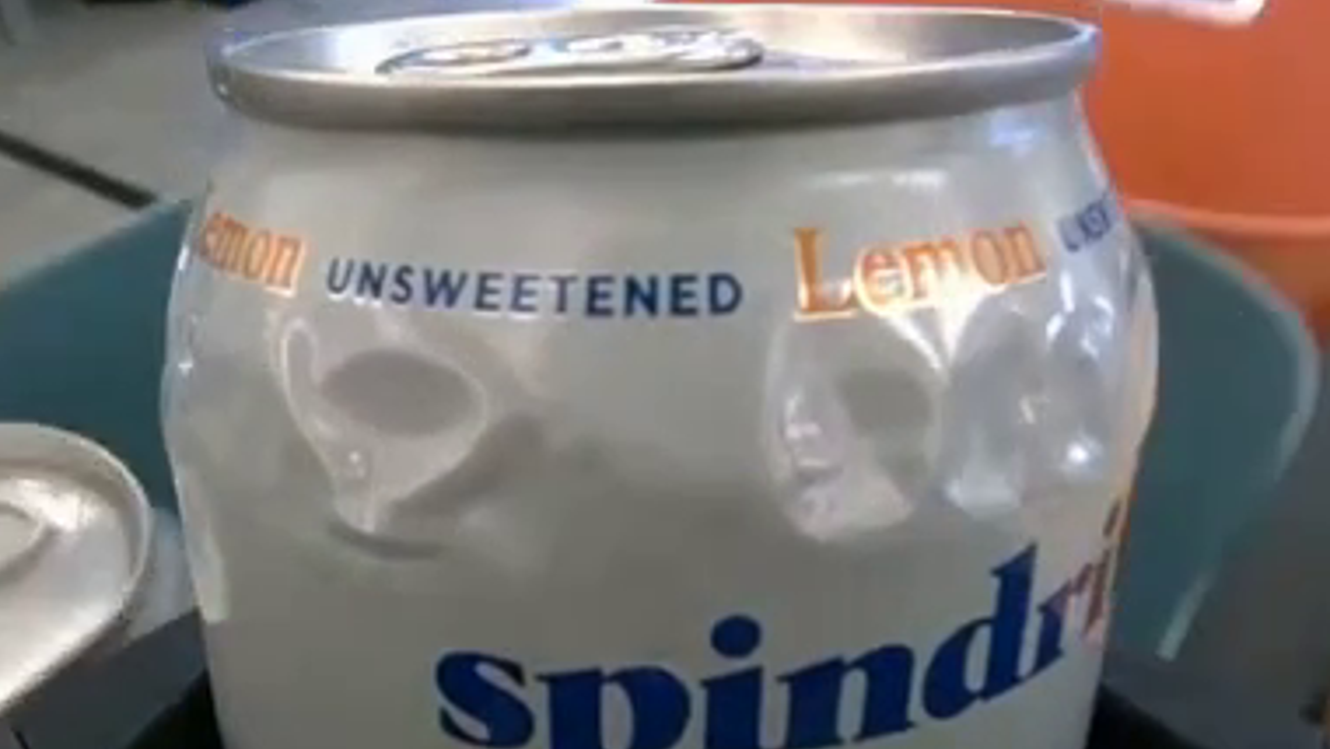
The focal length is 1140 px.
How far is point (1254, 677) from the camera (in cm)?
27.9
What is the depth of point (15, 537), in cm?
13.7
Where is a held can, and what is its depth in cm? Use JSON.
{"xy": [663, 509], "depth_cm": 5.3}
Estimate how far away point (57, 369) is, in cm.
20.5
